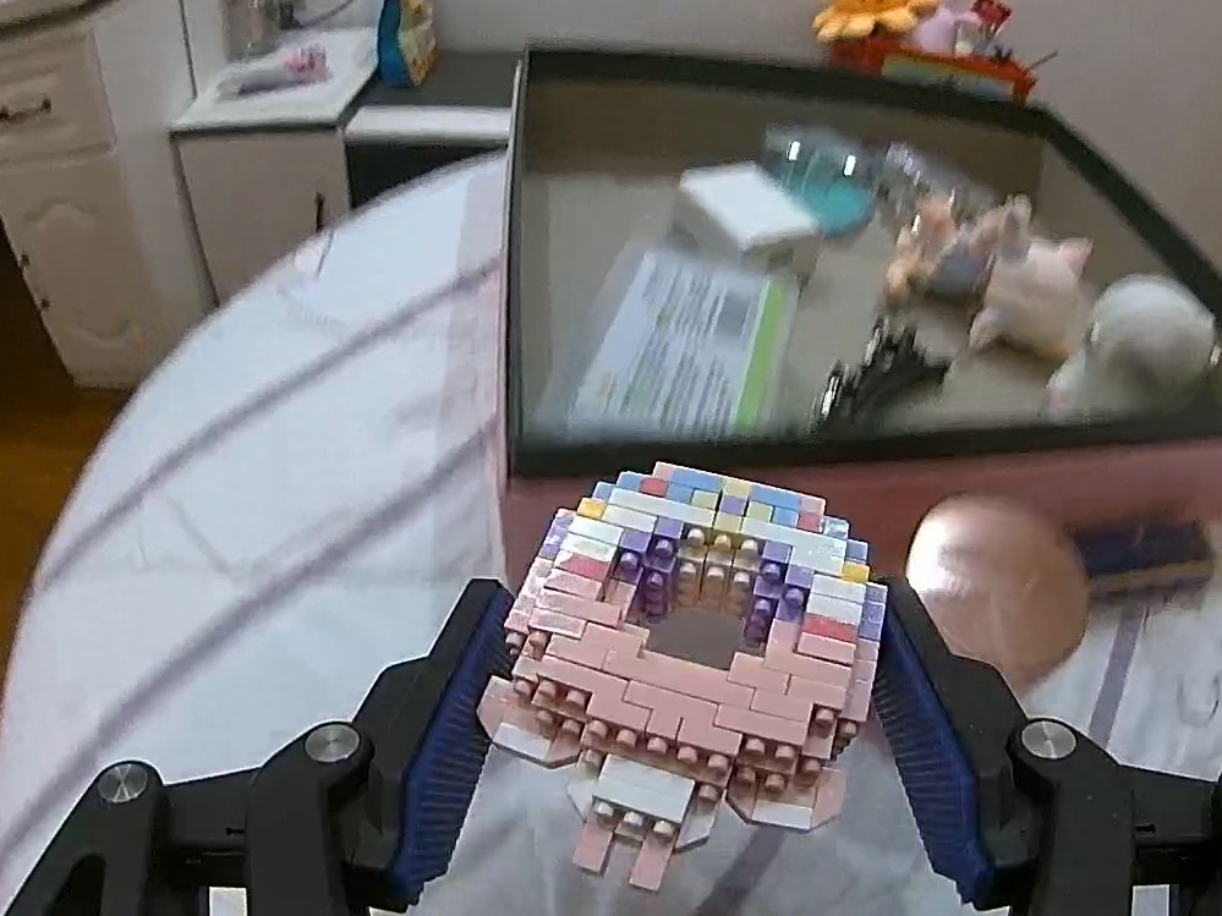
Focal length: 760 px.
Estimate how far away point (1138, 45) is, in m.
1.275
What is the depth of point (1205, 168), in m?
1.483
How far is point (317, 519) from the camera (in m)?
0.188
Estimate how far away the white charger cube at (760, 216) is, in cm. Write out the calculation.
Actual span ~ 5.8 cm
Edge pixels: (677, 190), (820, 235)
Span in the image = sqrt((820 - 677)**2 + (235 - 190)**2) = 150 px
Distance = focal length * actual span / span in the image = 760 * 5.8 / 150 = 29.4 cm
